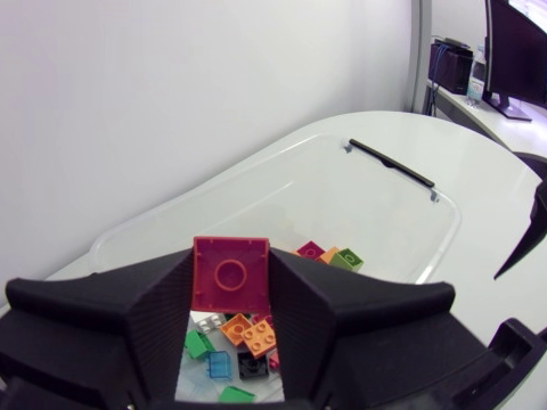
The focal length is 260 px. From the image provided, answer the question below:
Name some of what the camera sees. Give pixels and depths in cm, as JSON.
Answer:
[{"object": "box", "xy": [376, 196], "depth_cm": 26.4}]

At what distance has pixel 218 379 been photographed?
24.6 centimetres

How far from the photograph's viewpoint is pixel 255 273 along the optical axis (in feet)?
0.322

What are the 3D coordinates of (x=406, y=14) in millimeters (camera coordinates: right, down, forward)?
(775, -977, 970)

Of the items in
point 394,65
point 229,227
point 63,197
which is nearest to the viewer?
point 229,227

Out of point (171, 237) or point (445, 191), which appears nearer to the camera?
point (171, 237)

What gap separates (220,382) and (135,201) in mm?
346

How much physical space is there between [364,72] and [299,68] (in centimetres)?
40.9

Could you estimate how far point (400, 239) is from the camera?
0.258 meters

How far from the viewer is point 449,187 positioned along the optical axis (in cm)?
47.7

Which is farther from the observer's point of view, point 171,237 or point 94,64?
point 94,64

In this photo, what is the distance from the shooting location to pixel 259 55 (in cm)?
48.5

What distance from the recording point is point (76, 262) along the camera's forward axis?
14.19 inches

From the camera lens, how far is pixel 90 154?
1.073 ft

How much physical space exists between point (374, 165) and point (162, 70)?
35.3cm

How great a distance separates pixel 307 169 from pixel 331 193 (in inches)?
1.81

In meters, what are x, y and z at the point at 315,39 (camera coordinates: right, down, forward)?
(0.129, -0.436, 0.585)

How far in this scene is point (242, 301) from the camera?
0.318ft
